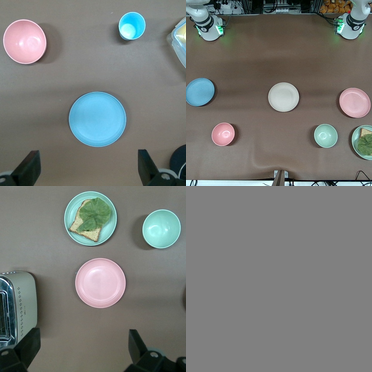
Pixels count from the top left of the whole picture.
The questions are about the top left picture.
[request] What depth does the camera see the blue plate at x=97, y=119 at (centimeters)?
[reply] 60.2 cm
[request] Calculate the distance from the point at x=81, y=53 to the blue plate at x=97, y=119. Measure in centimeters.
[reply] 23.9 cm
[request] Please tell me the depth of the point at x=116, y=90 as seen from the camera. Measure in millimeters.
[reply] 584 mm
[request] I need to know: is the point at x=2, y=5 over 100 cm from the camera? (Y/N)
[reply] N
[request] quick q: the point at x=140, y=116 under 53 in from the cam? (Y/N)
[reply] Y
